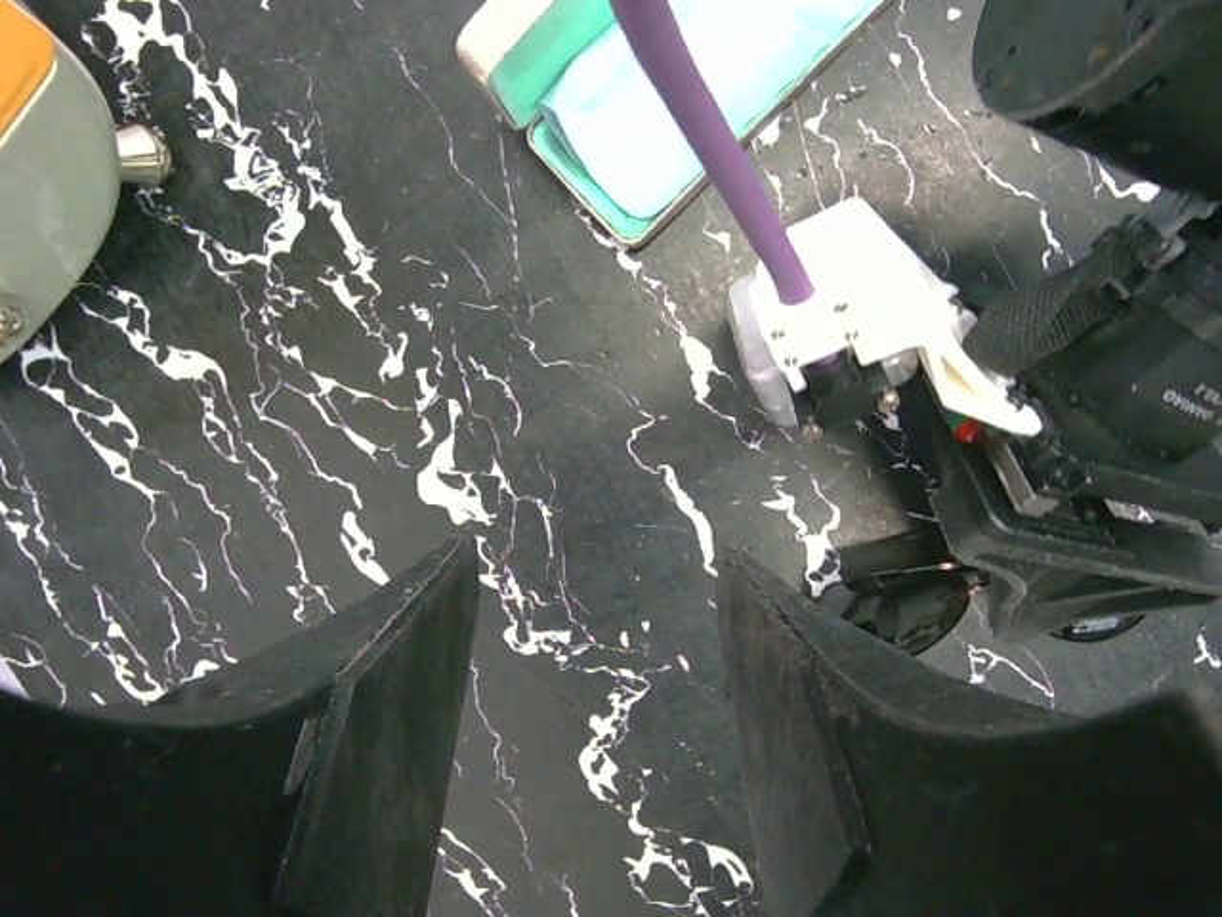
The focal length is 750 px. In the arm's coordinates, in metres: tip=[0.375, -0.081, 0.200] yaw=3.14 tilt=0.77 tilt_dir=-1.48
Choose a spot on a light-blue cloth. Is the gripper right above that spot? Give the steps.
Light-blue cloth: at (753, 46)
Spot straight below the gripper: (634, 463)
Gap right in the image ≈ 0.049 m
Gap up in the image ≈ 0.172 m
Image right, in the arm's axes = (cos(yaw), sin(yaw)) = (cos(3.14), sin(3.14)) = (-1.000, 0.002)
Image up, in the arm's axes = (-sin(yaw), cos(yaw)) = (-0.002, -1.000)
Move = gap right × image right + gap up × image up = 0.049 × (-1.000, 0.002) + 0.172 × (-0.002, -1.000) = (-0.049, -0.172) m
Goal = tip + move = (0.375, -0.081) + (-0.049, -0.172) = (0.326, -0.253) m
Length of the move = √((-0.049)² + (-0.172)²) = 0.179 m
Lined up (within 0.02 m)? 0.179 ≥ 0.02, so no
